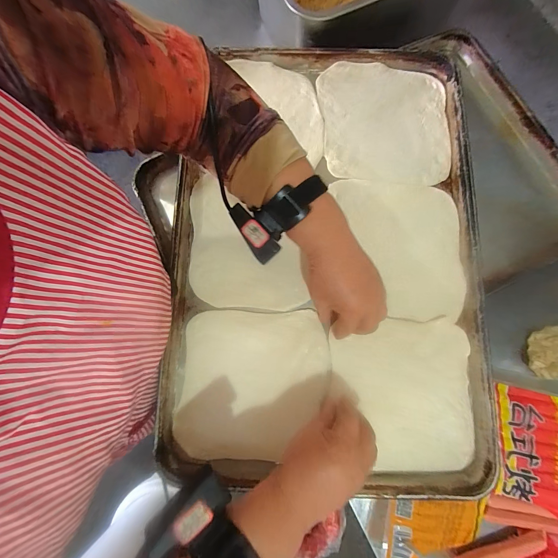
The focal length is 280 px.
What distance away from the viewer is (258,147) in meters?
0.260

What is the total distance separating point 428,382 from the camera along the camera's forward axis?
0.366 m

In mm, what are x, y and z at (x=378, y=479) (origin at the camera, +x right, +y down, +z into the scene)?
(118, 239, 340)

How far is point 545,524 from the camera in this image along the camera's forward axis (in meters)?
0.396

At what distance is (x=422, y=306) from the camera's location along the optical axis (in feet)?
1.257

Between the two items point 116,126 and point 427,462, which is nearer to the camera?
point 116,126

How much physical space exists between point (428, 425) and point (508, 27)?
2.752ft

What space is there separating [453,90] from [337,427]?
0.498m

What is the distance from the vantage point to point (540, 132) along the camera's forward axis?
0.442 metres

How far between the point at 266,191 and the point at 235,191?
39 mm

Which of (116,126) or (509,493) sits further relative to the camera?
(509,493)

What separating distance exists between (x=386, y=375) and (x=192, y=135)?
0.357 m

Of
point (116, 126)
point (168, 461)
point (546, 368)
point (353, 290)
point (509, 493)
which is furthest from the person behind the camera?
point (546, 368)

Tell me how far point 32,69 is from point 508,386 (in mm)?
602

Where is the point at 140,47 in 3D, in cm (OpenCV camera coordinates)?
(-9.9, -16.5, 19.8)

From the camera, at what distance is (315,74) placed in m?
0.443

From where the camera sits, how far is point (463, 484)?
0.339 m

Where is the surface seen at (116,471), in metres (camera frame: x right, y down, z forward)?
(-0.632, 0.747, 1.103)

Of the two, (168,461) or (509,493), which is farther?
(509,493)

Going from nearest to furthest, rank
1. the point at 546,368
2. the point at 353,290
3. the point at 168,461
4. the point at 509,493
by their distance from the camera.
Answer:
the point at 353,290
the point at 168,461
the point at 509,493
the point at 546,368

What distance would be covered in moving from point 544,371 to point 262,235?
48.2 centimetres

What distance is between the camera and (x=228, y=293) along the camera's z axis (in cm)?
38.5

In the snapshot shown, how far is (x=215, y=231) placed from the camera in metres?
0.398
